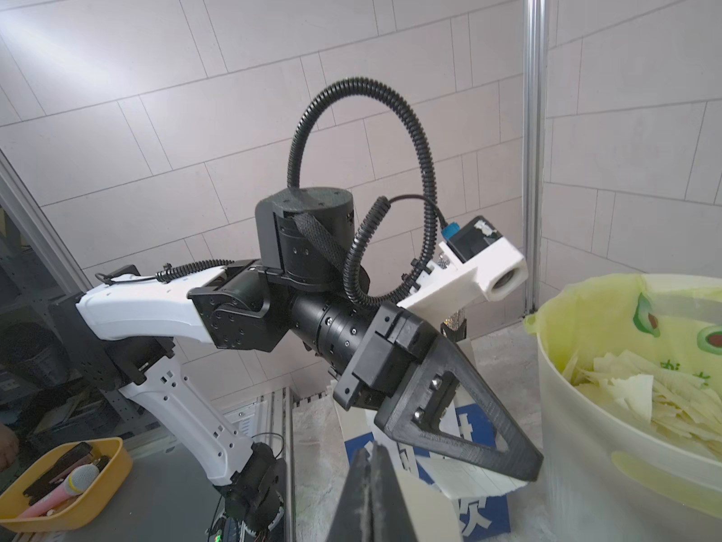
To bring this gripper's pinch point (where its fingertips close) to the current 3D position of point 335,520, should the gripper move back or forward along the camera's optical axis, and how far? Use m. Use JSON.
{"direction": "back", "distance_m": 0.028}

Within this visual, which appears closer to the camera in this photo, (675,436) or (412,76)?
(675,436)

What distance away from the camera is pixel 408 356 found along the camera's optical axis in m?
0.197

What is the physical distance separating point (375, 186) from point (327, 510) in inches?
23.72

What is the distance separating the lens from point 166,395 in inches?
15.85

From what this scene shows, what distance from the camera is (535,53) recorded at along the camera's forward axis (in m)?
0.630

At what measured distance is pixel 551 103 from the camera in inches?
25.15

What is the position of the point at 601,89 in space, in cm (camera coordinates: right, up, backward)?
(42.1, 29.4, -53.4)

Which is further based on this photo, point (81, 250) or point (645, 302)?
point (81, 250)

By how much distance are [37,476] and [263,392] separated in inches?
20.52

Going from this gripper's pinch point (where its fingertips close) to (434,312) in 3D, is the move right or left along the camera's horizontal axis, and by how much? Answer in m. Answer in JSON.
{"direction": "right", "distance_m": 0.051}

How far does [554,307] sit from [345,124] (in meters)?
0.508

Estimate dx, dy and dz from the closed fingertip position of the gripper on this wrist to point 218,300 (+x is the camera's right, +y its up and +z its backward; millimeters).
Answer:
(-125, 31, -170)

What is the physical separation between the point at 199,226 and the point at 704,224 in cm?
88.0

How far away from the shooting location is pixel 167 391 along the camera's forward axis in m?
0.402

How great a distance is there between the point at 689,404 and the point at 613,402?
0.104 m

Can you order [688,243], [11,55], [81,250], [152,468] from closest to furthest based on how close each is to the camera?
[688,243] < [11,55] < [81,250] < [152,468]

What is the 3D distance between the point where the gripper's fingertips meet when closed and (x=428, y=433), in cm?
10.5

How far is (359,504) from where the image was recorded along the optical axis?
0.222 feet

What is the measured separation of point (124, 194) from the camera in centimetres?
61.7

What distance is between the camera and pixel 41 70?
53.3 cm

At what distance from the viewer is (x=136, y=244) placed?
2.137 feet

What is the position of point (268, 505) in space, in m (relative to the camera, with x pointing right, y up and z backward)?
(-0.153, -0.364, -0.491)

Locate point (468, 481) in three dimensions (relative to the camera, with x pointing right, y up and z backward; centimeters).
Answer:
(6.7, -12.2, -18.0)

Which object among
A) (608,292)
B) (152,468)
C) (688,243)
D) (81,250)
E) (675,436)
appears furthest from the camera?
(152,468)

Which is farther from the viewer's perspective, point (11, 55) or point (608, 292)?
point (11, 55)

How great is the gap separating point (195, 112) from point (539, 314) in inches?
26.12
